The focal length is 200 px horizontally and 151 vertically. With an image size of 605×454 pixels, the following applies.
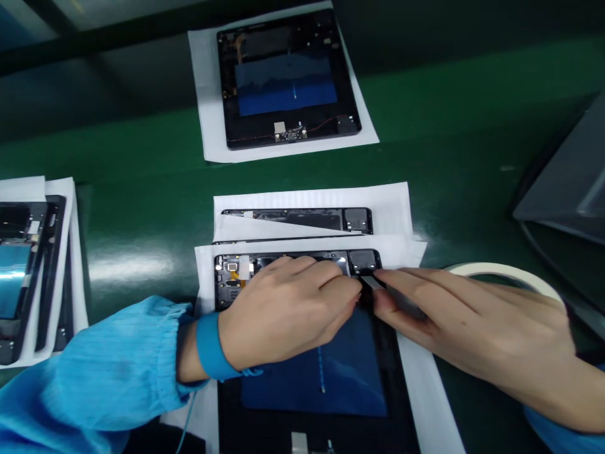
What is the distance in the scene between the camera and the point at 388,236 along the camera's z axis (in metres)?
0.220

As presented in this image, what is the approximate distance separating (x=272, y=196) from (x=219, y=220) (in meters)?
0.069

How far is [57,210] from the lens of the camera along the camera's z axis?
0.182 metres

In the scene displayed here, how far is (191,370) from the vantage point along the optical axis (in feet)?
0.428

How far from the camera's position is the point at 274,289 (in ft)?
0.477

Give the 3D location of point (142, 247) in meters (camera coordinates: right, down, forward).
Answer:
(-0.187, 0.032, 0.201)

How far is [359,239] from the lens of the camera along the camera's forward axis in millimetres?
217

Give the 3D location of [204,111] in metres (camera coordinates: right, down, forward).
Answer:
(-0.127, -0.202, 0.247)

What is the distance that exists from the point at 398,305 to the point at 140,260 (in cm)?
26.0

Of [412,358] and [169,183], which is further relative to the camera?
[169,183]

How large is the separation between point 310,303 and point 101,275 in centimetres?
24.7

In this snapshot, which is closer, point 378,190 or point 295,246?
point 295,246

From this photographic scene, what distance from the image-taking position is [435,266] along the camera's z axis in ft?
0.801

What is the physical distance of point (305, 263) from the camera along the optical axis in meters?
0.177

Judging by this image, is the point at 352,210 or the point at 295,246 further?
the point at 352,210

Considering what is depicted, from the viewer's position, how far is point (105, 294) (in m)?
0.186

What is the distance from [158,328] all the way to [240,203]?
6.80 inches

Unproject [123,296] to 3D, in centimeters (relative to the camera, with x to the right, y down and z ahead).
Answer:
(-20.4, 10.7, 18.9)

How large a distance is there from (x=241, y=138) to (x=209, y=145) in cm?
4.2

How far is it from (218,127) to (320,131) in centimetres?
12.6

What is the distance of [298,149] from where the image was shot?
247 millimetres
